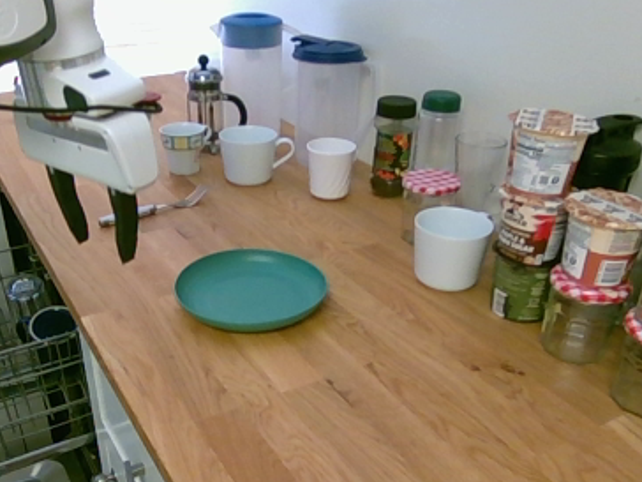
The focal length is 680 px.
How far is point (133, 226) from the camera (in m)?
0.744
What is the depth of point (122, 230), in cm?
73.4
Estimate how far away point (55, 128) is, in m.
0.714
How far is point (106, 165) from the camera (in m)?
0.679
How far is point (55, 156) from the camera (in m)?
0.735
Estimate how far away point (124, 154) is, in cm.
64.9
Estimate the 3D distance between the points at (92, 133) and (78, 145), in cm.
3.1
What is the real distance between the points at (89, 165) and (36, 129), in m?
0.090
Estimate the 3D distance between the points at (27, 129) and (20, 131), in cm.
1.6
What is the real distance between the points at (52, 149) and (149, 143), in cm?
13.4
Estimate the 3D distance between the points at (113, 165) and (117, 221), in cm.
7.5
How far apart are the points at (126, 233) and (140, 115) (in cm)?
13.6
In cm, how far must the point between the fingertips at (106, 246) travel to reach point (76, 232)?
4.3
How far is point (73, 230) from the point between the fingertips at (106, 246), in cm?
4.8
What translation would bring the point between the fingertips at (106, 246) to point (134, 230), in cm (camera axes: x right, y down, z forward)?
4.1, -1.2, -4.3
